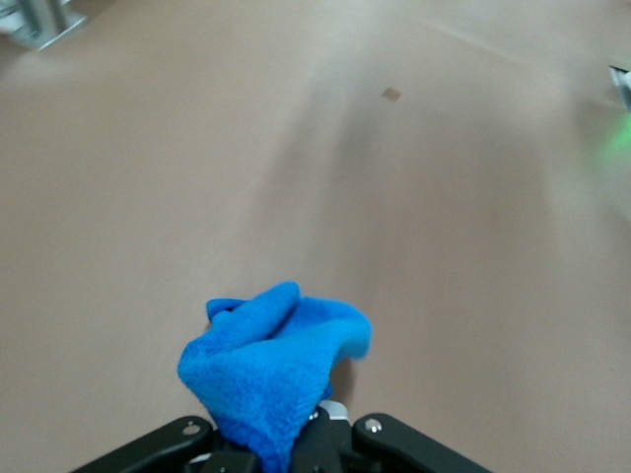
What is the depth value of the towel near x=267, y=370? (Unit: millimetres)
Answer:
Approximately 119 mm
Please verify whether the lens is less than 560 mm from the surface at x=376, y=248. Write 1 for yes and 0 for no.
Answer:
1
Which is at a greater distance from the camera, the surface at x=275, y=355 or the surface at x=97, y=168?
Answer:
The surface at x=97, y=168
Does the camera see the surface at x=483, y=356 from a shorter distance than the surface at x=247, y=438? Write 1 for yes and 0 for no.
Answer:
0
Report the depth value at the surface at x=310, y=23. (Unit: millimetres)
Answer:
Approximately 646 mm
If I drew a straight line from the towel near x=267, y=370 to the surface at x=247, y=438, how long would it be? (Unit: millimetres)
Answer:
Approximately 21 mm
